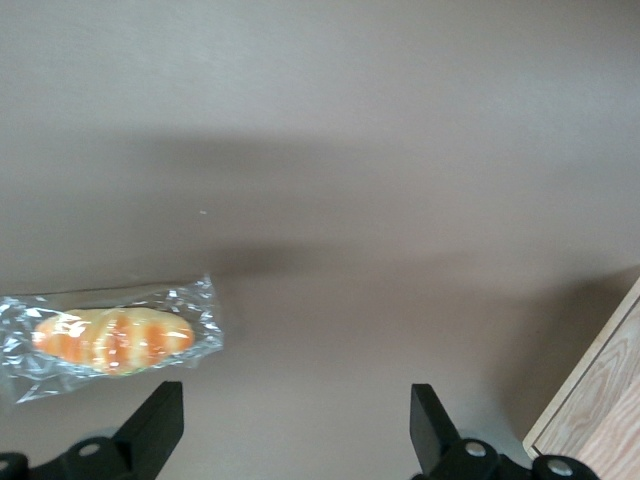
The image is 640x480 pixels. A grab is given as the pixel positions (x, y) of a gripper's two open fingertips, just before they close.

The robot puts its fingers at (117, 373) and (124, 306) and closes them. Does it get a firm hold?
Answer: Yes

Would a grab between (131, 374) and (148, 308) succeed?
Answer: Yes

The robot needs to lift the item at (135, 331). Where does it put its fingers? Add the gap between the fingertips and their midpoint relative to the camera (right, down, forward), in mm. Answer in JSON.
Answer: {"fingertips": [[122, 376], [130, 303]], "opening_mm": 85, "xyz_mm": [-196, 96, 385]}

